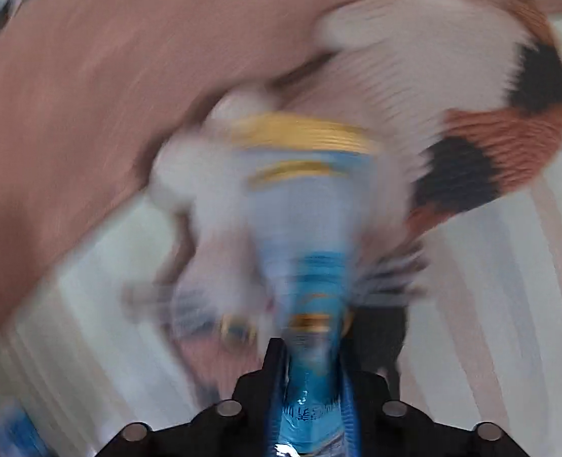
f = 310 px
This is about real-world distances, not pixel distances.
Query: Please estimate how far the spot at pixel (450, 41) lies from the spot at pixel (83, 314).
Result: 25.9 centimetres
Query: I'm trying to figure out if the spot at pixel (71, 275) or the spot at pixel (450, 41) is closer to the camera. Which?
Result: the spot at pixel (450, 41)
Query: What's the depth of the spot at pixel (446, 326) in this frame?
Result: 13.3 centimetres
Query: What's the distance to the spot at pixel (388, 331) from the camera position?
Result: 13.7 centimetres
